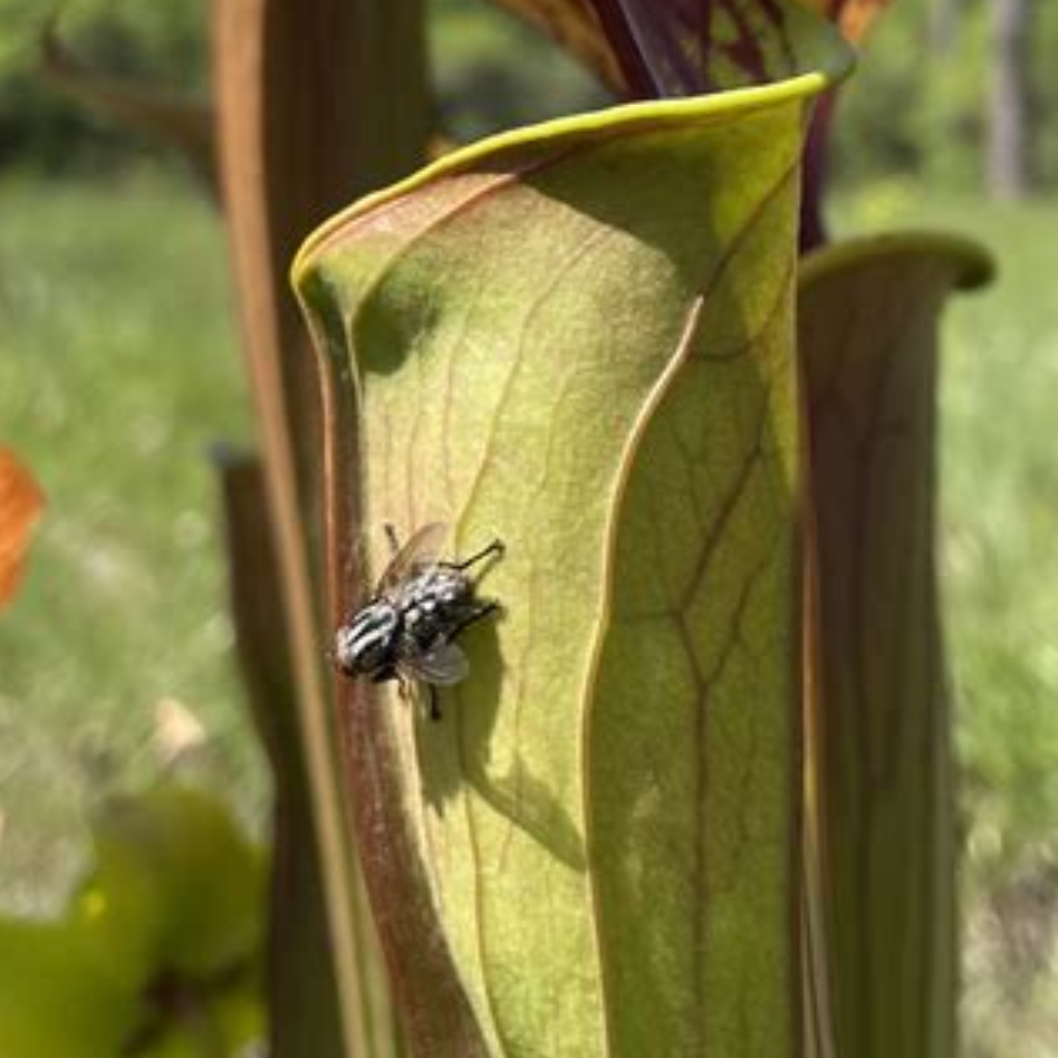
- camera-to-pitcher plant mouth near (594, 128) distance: 16.1 centimeters
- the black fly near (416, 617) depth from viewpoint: 16.7 centimeters
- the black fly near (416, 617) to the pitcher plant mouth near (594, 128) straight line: 3.2 centimeters
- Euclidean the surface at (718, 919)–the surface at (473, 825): 1.6 centimeters
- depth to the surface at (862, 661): 21.9 centimeters
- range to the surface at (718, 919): 17.0 centimeters
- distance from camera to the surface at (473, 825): 17.1 centimeters
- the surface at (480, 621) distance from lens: 17.0 centimeters
